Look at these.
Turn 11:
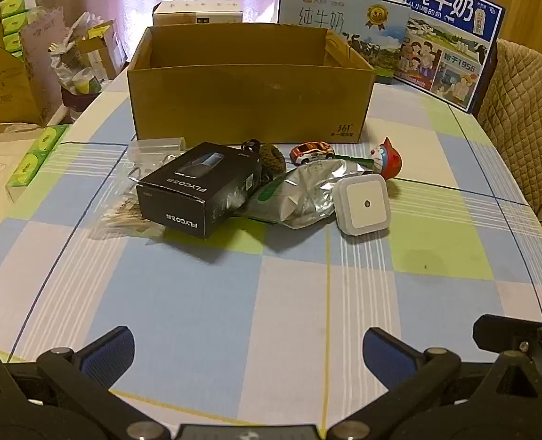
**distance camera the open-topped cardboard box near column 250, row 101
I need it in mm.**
About 448 millimeters.

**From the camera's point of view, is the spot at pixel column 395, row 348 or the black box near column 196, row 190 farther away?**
The black box near column 196, row 190.

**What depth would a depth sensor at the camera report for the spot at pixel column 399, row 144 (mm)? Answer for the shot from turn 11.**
About 553 millimeters.

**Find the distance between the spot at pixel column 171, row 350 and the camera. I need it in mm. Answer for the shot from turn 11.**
About 278 millimeters.

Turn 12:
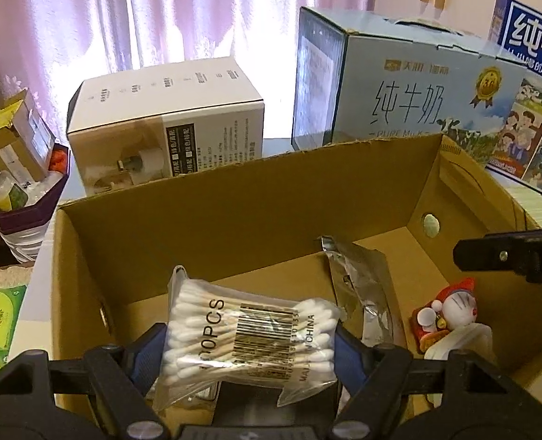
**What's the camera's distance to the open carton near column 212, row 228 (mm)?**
About 268 millimeters.

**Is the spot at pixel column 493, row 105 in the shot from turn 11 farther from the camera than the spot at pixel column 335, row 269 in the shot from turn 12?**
Yes.

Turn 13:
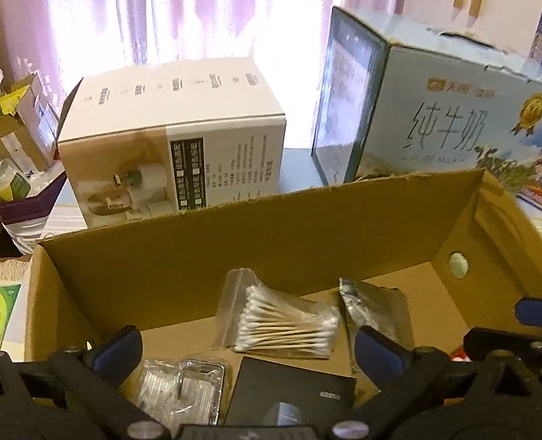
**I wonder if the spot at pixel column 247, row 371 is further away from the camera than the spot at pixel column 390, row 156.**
No.

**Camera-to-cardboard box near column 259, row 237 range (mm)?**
About 222 millimeters.

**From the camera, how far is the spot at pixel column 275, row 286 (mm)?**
About 273 millimeters.

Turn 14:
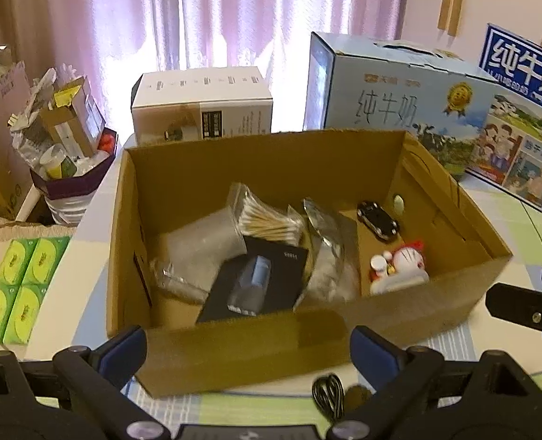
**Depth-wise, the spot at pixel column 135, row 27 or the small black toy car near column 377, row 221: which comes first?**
The small black toy car near column 377, row 221.

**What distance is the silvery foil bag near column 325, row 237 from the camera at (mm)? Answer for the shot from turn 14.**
About 347 millimeters.

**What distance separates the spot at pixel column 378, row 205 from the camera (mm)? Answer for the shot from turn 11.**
About 387 millimeters.

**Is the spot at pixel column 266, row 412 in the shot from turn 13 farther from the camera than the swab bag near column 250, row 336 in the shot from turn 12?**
Yes.

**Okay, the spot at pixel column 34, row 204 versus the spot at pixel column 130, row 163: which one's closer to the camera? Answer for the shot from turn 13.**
The spot at pixel column 130, row 163.

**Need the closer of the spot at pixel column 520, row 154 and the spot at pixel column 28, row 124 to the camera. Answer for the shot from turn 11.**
The spot at pixel column 520, row 154.

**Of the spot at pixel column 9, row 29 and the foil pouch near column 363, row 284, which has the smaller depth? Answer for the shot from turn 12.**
The foil pouch near column 363, row 284.

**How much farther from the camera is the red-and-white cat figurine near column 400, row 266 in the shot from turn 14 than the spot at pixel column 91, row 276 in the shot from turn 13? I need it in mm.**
168 millimeters.

